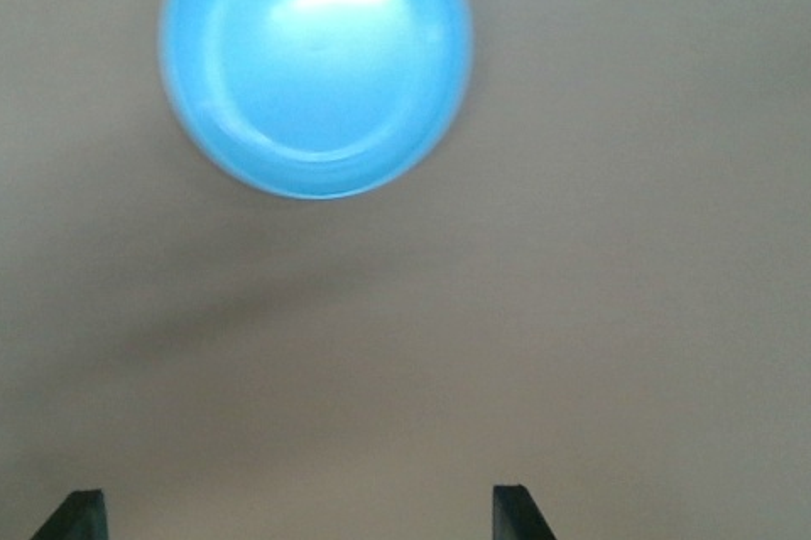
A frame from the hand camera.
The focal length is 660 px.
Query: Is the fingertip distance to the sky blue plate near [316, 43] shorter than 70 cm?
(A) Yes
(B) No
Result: A
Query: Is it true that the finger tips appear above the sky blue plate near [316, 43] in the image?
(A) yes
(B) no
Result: B
